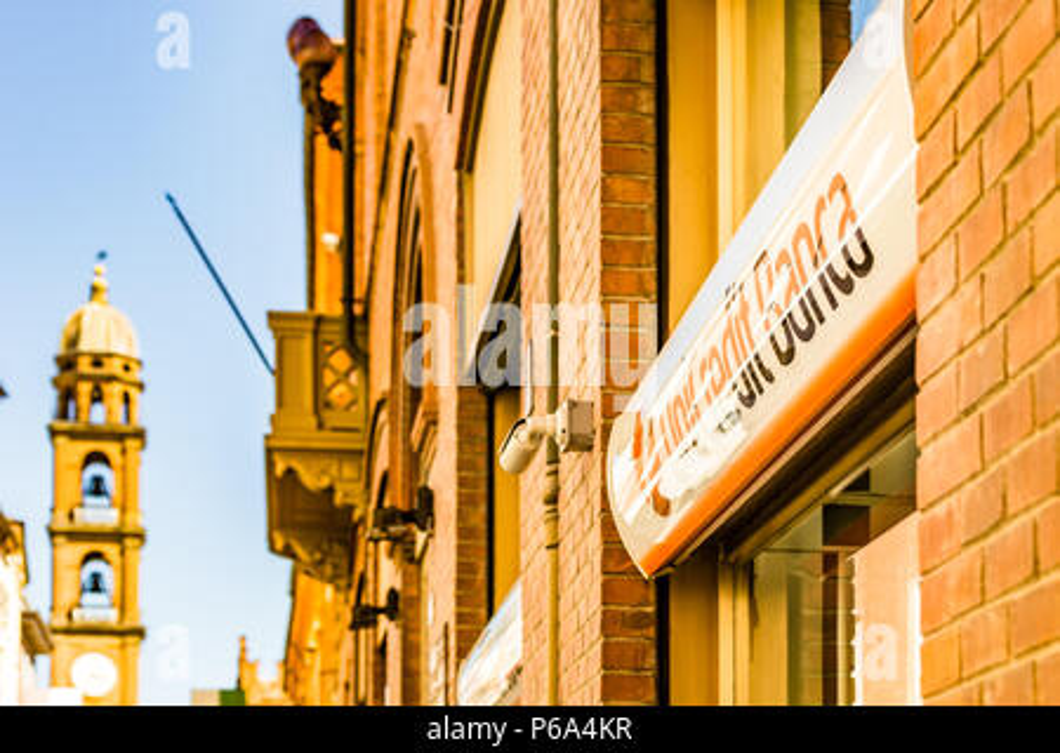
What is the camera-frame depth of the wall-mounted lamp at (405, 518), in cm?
1208.6
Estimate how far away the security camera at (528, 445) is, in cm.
628.9
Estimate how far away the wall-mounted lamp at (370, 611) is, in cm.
1500.8
